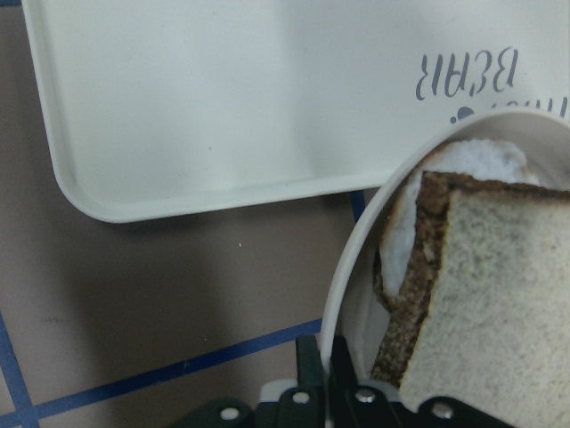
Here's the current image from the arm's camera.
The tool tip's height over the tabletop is 12 centimetres.
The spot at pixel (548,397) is 12 centimetres above the tabletop.
